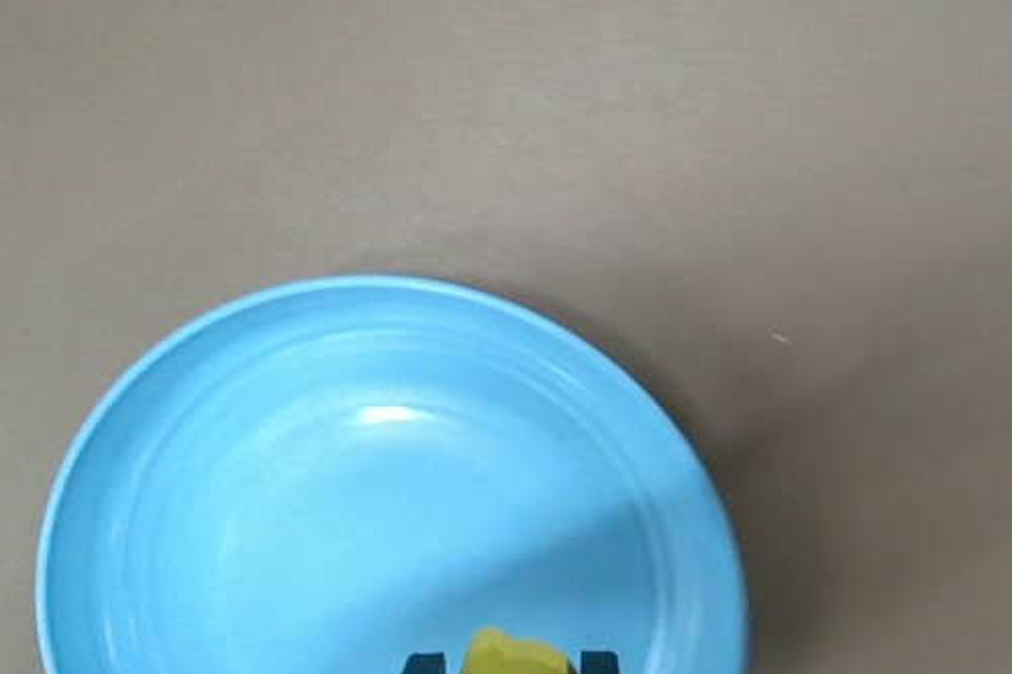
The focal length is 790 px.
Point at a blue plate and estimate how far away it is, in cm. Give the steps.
Position in the image: (351, 472)
Endpoints: (42, 549), (720, 507)
Apparent size = √((720 − 42)² + (549 − 507)²) = 679 px
Actual size ≈ 18.5 cm
Distance = focal length × actual size ÷ apparent size = 790 × 18.5 ÷ 679 = 21.5 cm
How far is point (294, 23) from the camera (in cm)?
21.4
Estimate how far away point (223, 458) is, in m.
0.229
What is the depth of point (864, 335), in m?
0.221
